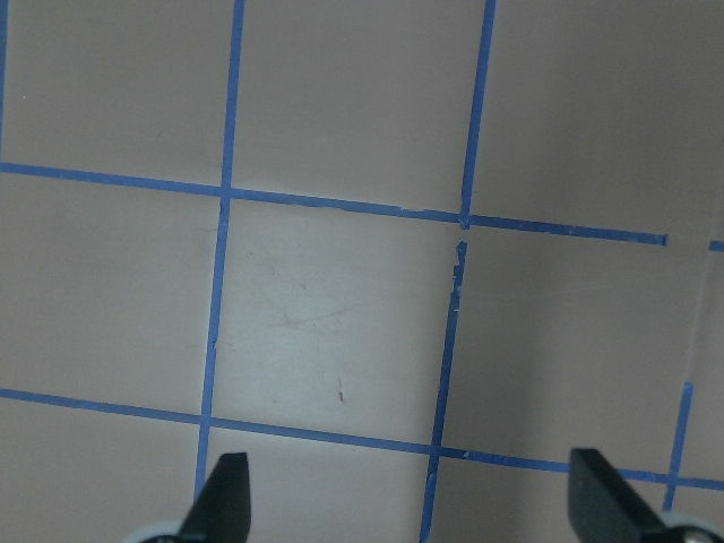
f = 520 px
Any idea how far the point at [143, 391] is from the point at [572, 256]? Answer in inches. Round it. 18 inches
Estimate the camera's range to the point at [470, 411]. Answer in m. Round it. 0.53 metres
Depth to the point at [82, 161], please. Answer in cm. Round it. 53 centimetres
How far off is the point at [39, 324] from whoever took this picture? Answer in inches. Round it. 22 inches
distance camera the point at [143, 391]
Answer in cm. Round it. 55 centimetres
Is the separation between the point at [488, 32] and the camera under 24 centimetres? no
